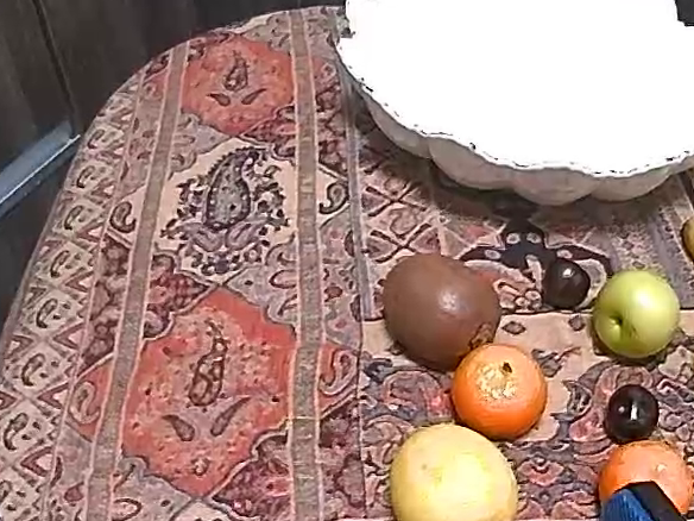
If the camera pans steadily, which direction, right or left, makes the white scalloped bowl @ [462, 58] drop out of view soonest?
left
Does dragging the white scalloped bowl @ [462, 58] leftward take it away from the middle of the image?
no
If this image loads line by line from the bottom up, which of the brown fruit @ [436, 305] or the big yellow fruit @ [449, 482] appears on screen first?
the big yellow fruit
